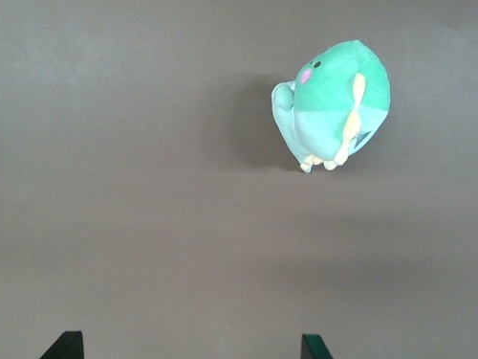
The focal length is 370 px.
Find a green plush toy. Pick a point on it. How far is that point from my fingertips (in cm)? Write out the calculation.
Where the fingertips would meet: pixel (196, 343), depth ~ 16.4 cm
Green plush toy: pixel (329, 111), depth ~ 38.8 cm
Ahead = object depth - fingertip depth = 38.8 - 16.4 = 22.4 cm
Right of the fingertips ~ 12.5 cm
Down from the fingertips ~ -16.1 cm
Distance = sqrt(ahead**2 + right**2 + down**2) = sqrt(22.4**2 + 12.5**2 + (-16.1)**2) = 30.3 cm
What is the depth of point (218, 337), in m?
0.638
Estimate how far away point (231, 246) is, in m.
0.601
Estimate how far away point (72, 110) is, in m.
0.555
